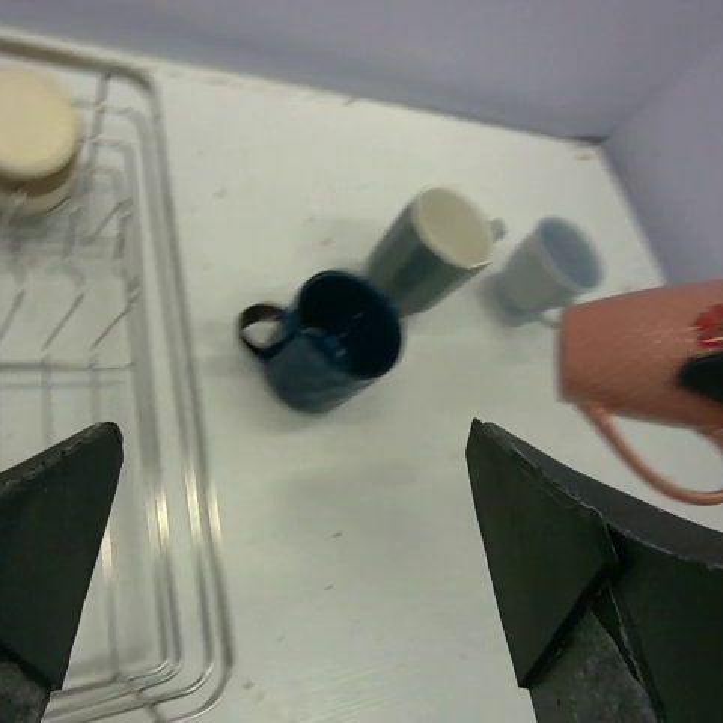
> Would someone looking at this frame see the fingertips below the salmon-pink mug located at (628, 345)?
Yes
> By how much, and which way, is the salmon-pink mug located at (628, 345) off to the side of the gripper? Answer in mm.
Right: 162 mm
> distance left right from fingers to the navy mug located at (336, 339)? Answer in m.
Right: 0.023 m
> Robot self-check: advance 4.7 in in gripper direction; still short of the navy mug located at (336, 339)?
Yes
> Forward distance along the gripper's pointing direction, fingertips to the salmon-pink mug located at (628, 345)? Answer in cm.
12.0 cm
